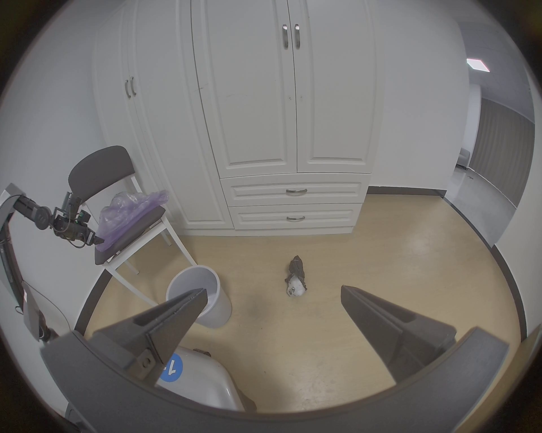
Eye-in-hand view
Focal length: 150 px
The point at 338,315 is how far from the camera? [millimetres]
556
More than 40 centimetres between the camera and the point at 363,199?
Yes.
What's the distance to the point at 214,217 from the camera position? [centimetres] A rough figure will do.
91
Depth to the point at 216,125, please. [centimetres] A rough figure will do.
56
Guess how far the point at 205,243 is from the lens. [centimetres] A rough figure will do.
99
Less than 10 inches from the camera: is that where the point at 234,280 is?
No.
